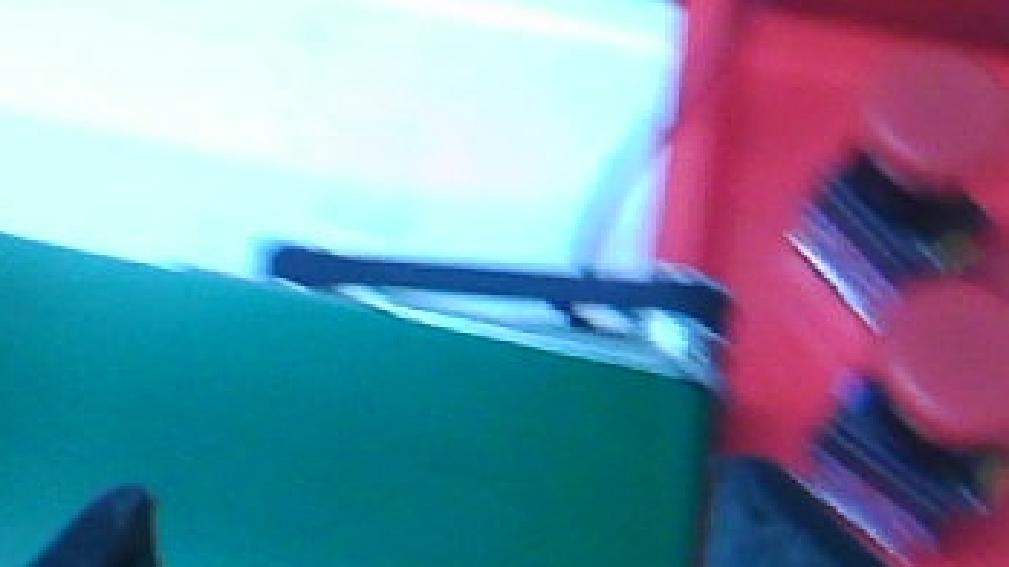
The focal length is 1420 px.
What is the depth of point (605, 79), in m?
0.45
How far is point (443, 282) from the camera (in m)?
0.34
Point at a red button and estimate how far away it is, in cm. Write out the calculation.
Position in the image: (961, 357)
Endpoints: (917, 429), (1002, 302)
Apparent size = sqrt((1002 - 917)^2 + (429 - 302)^2) = 153 px
Actual size ≈ 3.5 cm
Distance from the camera = focal length * actual size / apparent size = 1420 * 3.5 / 153 = 32.5 cm
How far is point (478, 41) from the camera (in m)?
0.45
